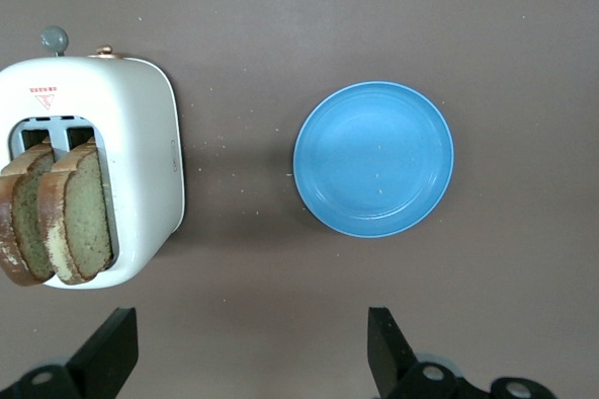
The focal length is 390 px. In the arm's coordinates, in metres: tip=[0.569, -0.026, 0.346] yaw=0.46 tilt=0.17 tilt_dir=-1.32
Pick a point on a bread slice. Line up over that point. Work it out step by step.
Bread slice: pixel (10, 192)
Spot straight below the gripper: (279, 146)
Gap right in the picture ≈ -0.195 m
Gap up in the picture ≈ 0.013 m (as if seen from straight overhead; perspective puts the point's pixel below the landing spot)
Picture right, in the arm's axes = (cos(yaw), sin(yaw)) = (cos(0.46), sin(0.46)) = (0.896, 0.444)
Picture up, in the arm's axes = (-sin(yaw), cos(yaw)) = (-0.444, 0.896)
Move = gap right × picture right + gap up × picture up = -0.195 × (0.896, 0.444) + 0.013 × (-0.444, 0.896) = (-0.180, -0.075) m
Goal = tip + move = (0.569, -0.026) + (-0.180, -0.075) = (0.389, -0.101) m
Distance to move = √((-0.180)² + (-0.075)²) = 0.195 m
Lined up before the move (within 0.02 m)? 0.195 ≥ 0.02, so no
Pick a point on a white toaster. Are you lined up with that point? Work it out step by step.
White toaster: pixel (116, 99)
Spot straight below the gripper: (279, 146)
Gap right in the picture ≈ -0.137 m
Gap up in the picture ≈ 0.076 m
Picture right, in the arm's axes = (cos(yaw), sin(yaw)) = (cos(0.46), sin(0.46)) = (0.896, 0.444)
Picture up, in the arm's axes = (-sin(yaw), cos(yaw)) = (-0.444, 0.896)
Move = gap right × picture right + gap up × picture up = -0.137 × (0.896, 0.444) + 0.076 × (-0.444, 0.896) = (-0.156, 0.007) m
Goal = tip + move = (0.569, -0.026) + (-0.156, 0.007) = (0.413, -0.019) m
Distance to move = √((-0.156)² + 0.007²) = 0.156 m
Lined up (within 0.02 m)? 0.156 ≥ 0.02, so no
